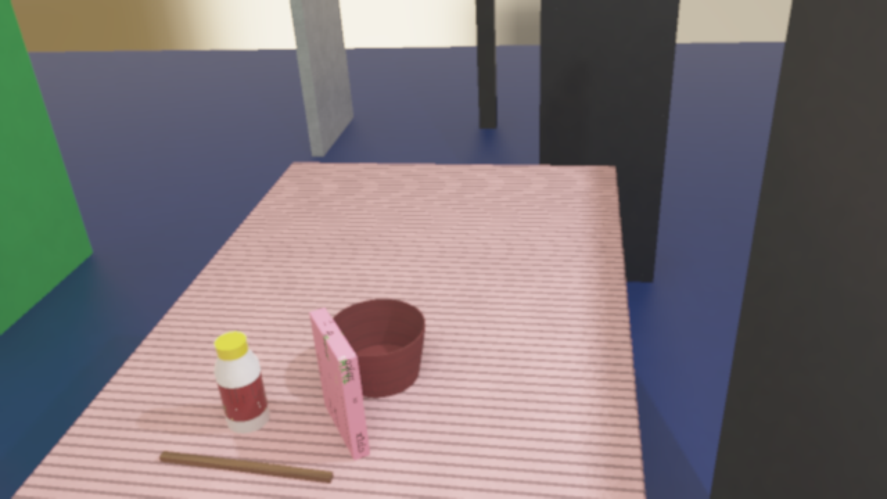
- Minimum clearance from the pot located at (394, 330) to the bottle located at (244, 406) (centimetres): 7.3
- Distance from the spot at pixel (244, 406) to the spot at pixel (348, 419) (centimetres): 11.9
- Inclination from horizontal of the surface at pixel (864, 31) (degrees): 90
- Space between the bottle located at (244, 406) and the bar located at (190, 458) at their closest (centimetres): 4.0
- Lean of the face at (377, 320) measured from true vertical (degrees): 10
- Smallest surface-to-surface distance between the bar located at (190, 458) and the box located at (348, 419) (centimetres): 2.5
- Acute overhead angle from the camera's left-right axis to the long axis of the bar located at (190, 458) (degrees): 12
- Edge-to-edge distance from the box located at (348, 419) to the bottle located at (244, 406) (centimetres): 5.6
